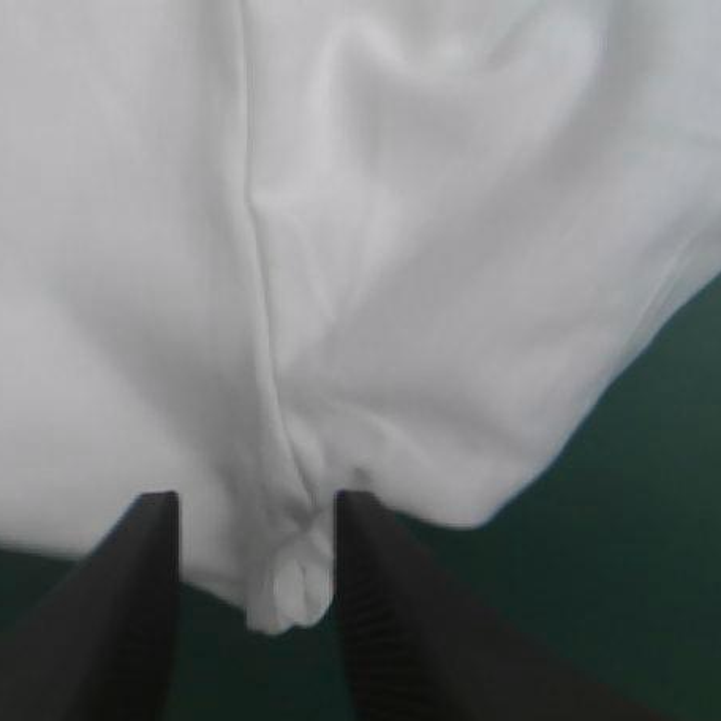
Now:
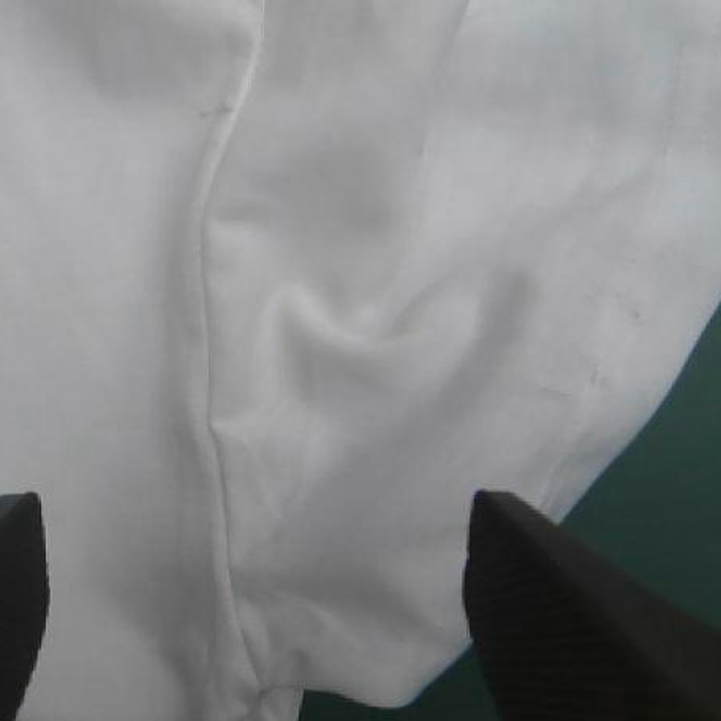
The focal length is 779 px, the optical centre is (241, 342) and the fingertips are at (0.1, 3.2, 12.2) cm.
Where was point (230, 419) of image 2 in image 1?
[274, 191]
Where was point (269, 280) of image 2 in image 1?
[329, 16]
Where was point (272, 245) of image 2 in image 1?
out of view
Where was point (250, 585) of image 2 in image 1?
[299, 394]
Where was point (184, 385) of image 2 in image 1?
[218, 146]
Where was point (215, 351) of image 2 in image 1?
[258, 102]
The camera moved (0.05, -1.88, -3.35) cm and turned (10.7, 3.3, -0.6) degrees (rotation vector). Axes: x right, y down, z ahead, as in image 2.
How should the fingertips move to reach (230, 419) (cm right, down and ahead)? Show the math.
Match in image 1: (274, 191)
Lens distortion: small
Corrected for the turn = (274, 191) rotated by (-10.7, -3.3, 0.6) degrees = (230, 339)
Shift in y = 339 - 419 = -80 px
Pixels from centre = 339 - 342 = -3 px
Depth = (focal length * move down - pixels from centre * move ahead) / shift = (779 * (-1.88) - (-3) * (-3.35)) / (-80) = (-1464.52 - 10.05) / (-80) = -1474.57 / (-80) = 18.4 cm
Right of the camera = (x - centre x) * depth / focal length = (230 - 241) * 18.4 / 779 = -0.3 cm
Down from the camera = (y - centre y) * depth / focal length = (419 - 342) * 18.4 / 779 = 1.8 cm
From the fingertips = (right, down, depth) - fingertips = (-0.3, 1.8, 18.4) - (0.1, 3.2, 12.2) = (-0.4, -1.4, 6.2) cm
Is that point where the fingertips would close? no
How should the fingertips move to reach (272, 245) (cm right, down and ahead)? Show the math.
Match in image 1: out of view, so can't triangulate
Depth ≈ 18.3 cm
Right of the camera = (x - centre x) * depth / focal length = (272 - 241) * 18.3 / 779 = 0.7 cm
Down from the camera = (y - centre y) * depth / focal length = (245 - 342) * 18.3 / 779 = -2.3 cm
From the fingertips = (right, down, depth) - fingertips = (0.7, -2.3, 18.3) - (0.1, 3.2, 12.2) = (0.6, -5.5, 6.1) cm
Is that point where the fingertips would close? no
